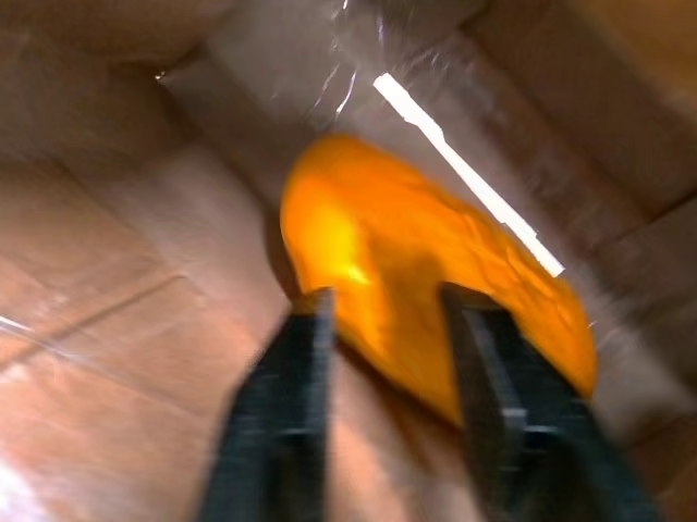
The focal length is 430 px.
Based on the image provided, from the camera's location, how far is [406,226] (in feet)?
0.37

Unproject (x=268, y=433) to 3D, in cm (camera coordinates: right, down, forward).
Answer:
(-1.1, 2.5, 6.1)

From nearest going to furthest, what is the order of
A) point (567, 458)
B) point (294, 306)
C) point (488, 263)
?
point (567, 458) → point (294, 306) → point (488, 263)

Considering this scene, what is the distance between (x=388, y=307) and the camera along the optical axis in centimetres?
11.0

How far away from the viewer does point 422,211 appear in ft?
0.38

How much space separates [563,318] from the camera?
116 millimetres

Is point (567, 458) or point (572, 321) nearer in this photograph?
point (567, 458)

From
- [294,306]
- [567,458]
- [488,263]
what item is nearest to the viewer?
[567,458]

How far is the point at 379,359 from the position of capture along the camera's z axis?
0.11 meters

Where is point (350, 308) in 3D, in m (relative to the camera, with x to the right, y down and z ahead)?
(0.001, 0.012, 0.110)

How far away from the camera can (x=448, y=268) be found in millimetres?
111

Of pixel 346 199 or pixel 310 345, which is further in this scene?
pixel 346 199

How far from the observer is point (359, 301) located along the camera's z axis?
4.32 inches

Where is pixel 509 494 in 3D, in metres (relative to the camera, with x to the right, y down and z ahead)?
(0.025, 0.036, 0.065)

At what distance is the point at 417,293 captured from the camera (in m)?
0.11

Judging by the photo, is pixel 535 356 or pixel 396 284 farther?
pixel 396 284

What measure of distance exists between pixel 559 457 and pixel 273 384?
0.142ft

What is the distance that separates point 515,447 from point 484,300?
3.0cm

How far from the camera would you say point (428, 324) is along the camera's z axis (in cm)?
10.8

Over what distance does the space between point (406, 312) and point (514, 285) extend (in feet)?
0.10

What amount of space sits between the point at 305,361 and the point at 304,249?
49mm

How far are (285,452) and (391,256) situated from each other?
0.202 ft

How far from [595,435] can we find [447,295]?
0.04 metres
